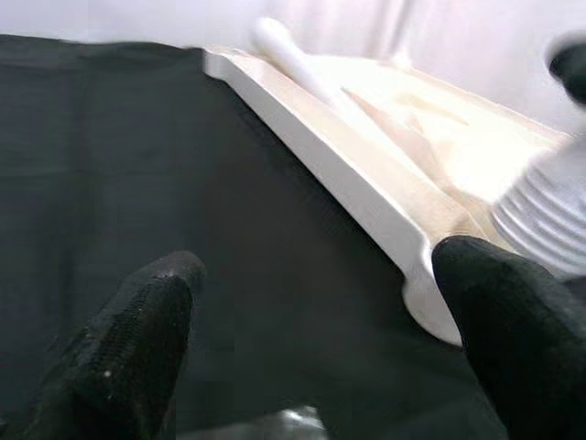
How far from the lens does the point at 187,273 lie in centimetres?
8.8

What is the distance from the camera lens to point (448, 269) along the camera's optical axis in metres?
0.093

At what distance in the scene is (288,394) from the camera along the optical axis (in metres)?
0.172

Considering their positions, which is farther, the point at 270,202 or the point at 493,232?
the point at 270,202

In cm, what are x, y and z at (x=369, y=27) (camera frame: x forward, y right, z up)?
(71.8, 13.8, 37.1)

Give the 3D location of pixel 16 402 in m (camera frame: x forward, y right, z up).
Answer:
(0.148, -0.114, -0.075)

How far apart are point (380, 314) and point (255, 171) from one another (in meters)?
0.163

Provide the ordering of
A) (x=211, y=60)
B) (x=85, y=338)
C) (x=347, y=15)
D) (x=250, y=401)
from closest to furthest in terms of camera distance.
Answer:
1. (x=85, y=338)
2. (x=250, y=401)
3. (x=211, y=60)
4. (x=347, y=15)

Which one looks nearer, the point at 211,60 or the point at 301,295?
the point at 301,295

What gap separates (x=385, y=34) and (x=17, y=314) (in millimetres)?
751

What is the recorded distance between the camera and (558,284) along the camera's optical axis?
69mm

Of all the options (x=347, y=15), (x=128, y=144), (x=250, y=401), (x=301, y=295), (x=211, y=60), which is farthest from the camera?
(x=347, y=15)

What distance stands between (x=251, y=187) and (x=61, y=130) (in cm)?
19.3

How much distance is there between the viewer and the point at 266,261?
0.796ft

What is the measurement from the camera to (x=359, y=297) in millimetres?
228

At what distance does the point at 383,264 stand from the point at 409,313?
4.0 centimetres

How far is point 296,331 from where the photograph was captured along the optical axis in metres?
0.201

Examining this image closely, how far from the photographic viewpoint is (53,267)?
0.209 meters

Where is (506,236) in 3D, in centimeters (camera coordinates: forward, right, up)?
(19.4, 10.9, -0.9)

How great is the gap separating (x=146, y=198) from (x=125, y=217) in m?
0.027

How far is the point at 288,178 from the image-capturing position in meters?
0.313

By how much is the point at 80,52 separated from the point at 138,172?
0.318 metres

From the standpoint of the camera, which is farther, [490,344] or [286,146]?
[286,146]
